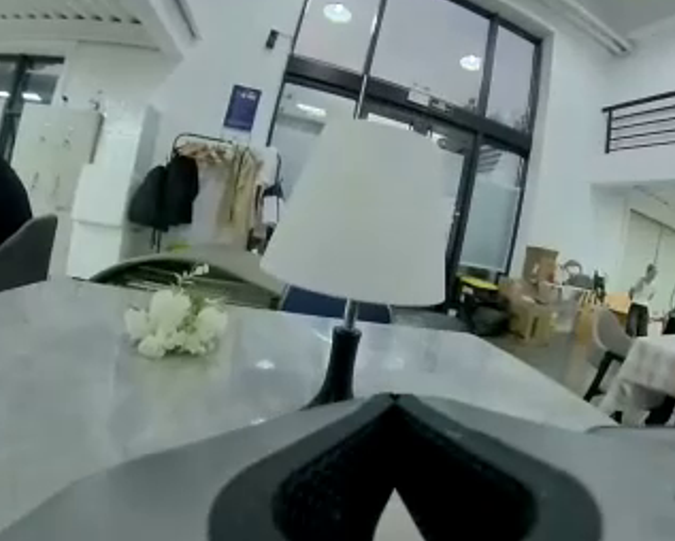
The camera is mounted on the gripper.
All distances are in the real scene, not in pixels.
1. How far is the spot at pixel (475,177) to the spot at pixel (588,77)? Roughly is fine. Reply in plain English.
Around 258 cm, point to point.
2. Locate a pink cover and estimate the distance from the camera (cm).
No pink cover in view, so I can't say.
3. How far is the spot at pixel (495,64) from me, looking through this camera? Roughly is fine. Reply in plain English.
Somewhere near 362 cm.
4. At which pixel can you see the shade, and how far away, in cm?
(365,216), 29 cm
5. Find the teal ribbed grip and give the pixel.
I can't find the teal ribbed grip in this picture.
